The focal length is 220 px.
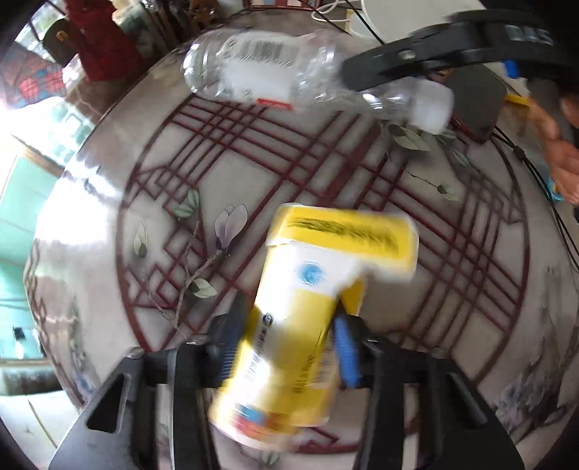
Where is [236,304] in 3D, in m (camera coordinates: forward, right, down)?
(0.101, -0.023, 0.032)

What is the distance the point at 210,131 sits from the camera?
0.646ft

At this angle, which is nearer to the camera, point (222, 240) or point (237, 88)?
point (237, 88)

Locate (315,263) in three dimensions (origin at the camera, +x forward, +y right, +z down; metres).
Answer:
(0.093, 0.012, 0.011)

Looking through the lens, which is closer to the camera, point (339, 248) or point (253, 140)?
point (339, 248)

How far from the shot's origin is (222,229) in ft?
0.55

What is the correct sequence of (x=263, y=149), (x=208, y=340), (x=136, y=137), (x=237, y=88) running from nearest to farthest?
(x=208, y=340) < (x=237, y=88) < (x=263, y=149) < (x=136, y=137)

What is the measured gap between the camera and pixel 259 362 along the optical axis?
8.5 cm

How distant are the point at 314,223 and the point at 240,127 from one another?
149mm

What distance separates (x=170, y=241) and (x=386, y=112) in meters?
0.19

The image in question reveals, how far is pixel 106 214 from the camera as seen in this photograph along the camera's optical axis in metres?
0.19

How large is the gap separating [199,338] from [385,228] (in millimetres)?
90

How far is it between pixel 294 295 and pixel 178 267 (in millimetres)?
116

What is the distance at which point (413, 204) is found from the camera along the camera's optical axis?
0.15 metres

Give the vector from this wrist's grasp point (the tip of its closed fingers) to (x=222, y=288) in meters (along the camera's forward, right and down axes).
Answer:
(0.027, -0.046, 0.003)

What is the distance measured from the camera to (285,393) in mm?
79

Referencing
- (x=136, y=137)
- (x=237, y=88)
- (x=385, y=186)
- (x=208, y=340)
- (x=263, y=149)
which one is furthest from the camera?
(x=136, y=137)

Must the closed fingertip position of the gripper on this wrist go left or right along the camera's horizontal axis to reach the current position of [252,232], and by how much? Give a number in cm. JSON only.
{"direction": "left", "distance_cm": 2.4}

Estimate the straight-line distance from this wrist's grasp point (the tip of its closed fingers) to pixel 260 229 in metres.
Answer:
0.06

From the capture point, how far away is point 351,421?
0.12 meters

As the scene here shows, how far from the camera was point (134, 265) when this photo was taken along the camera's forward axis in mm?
173

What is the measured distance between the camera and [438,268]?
0.14 m

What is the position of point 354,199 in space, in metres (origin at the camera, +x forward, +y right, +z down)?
(0.161, 0.052, -0.029)

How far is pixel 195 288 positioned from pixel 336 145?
164mm

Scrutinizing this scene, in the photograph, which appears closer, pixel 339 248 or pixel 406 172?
pixel 339 248

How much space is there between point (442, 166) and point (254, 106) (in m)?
0.19

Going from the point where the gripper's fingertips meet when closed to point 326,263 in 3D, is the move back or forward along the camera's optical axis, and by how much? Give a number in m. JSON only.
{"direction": "back", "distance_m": 0.038}
